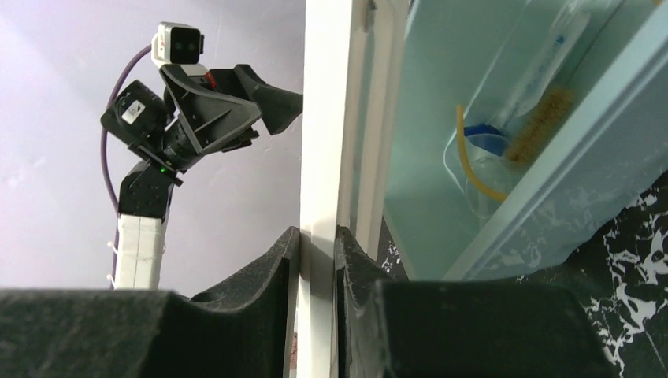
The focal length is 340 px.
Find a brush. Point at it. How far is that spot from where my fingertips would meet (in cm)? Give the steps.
Where the fingertips would meet: at (316, 233), depth ≈ 14.9 cm
Brush: at (553, 108), depth ≈ 31.5 cm
Ahead = object depth − fingertip depth = 31.5 − 14.9 = 16.6 cm
Right of the fingertips ≈ 21.2 cm
Down from the fingertips ≈ -9.6 cm
Total distance = √(ahead² + right² + down²) = √(16.6² + 21.2² + (-9.6)²) = 28.6 cm
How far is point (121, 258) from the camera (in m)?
0.456
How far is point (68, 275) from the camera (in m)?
0.791
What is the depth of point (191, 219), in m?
0.818
